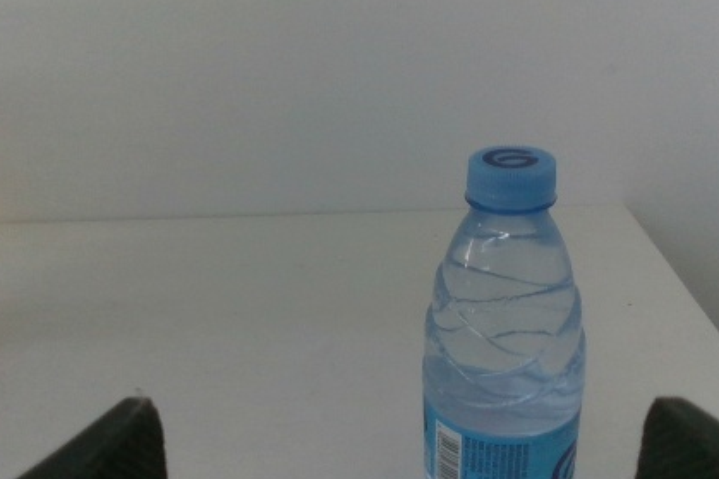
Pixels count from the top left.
1. By how much, and which way, is the bottle at column 503, row 366 off to the side of the gripper?
Options: 0.044 m to the left | 0.044 m to the right
0.044 m to the right
